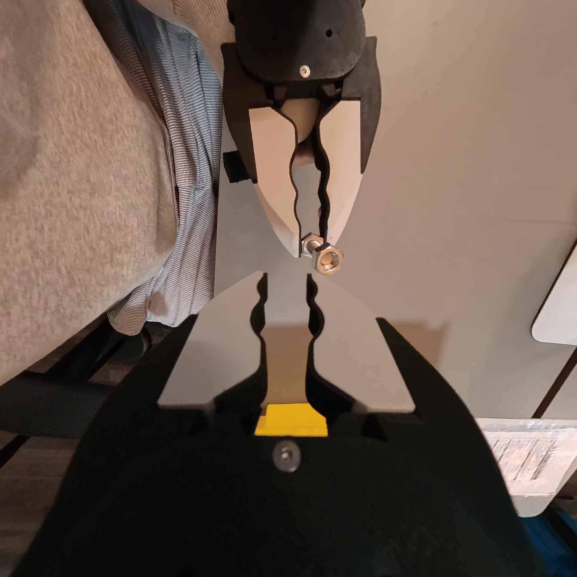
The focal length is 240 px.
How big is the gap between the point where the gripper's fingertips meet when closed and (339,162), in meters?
0.081

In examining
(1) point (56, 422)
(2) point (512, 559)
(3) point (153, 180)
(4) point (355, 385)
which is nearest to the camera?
(2) point (512, 559)

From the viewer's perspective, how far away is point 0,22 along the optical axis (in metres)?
0.163

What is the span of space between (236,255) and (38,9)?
0.813 feet

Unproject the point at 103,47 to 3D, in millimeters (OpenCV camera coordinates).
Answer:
(-169, -220, 221)

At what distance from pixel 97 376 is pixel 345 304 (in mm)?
1509

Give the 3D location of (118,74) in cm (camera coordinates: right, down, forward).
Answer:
(-15.9, -20.1, 22.7)

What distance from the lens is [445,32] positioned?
243 mm

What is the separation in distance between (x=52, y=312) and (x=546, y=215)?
0.542 m

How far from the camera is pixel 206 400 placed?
0.065m

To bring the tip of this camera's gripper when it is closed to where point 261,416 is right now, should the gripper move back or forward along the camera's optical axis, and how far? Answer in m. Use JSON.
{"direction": "forward", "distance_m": 0.222}

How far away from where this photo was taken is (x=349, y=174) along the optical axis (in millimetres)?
157

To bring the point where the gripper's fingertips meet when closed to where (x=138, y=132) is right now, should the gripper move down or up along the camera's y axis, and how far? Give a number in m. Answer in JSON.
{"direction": "up", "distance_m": 0.145}

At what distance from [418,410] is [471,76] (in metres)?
0.361

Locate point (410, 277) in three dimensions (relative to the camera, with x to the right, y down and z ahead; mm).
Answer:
(170, -16, 336)

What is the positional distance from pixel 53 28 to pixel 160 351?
0.312 meters

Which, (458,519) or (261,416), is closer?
(458,519)

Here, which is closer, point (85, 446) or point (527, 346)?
point (85, 446)

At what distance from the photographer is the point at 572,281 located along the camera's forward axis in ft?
1.142

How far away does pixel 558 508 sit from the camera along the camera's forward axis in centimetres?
175.3

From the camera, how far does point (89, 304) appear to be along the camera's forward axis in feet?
0.655

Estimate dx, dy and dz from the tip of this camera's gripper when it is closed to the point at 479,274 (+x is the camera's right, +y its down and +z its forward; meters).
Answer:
(0.268, -0.012, 0.195)

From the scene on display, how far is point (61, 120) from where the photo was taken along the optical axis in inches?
8.38

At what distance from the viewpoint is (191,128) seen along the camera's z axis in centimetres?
32.2

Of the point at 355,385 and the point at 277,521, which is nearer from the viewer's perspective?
the point at 277,521

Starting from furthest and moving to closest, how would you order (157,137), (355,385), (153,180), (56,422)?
(56,422) → (157,137) → (153,180) → (355,385)

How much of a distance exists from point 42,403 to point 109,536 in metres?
0.419
